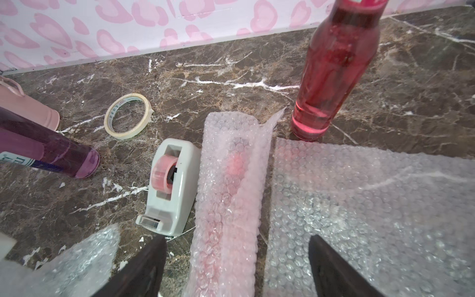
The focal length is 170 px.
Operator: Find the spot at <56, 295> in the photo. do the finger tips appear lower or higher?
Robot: higher
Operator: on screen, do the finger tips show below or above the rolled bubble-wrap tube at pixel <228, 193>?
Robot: below
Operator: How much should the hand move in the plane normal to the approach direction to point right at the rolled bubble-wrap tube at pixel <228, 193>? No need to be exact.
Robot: 0.01 m left, 0.03 m down
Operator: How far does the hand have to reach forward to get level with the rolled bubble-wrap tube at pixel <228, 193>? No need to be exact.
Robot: about 0.08 m
